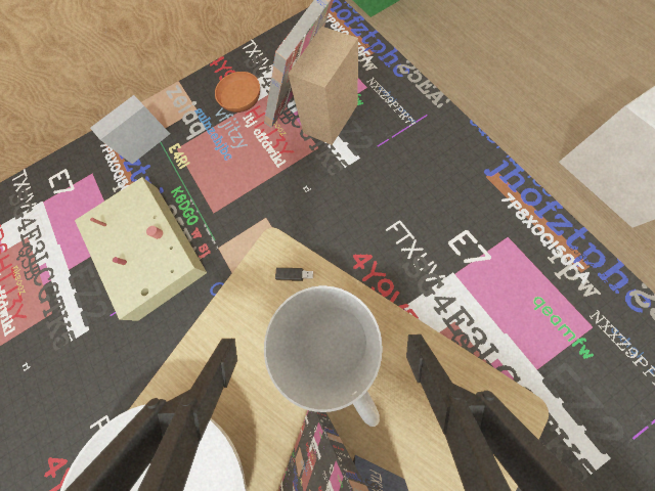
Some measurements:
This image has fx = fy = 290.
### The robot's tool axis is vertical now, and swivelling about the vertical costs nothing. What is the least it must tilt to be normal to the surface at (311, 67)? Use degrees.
~0 degrees.

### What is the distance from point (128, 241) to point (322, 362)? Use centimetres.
~26.1 centimetres.

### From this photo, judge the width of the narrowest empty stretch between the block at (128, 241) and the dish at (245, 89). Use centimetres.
~14.3 centimetres.

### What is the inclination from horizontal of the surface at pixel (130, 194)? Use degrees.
~0 degrees.

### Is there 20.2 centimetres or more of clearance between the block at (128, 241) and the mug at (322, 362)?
Nope.

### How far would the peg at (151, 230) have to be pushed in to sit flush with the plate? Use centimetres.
~1.2 centimetres.

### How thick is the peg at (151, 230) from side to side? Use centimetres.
~1.2 centimetres.

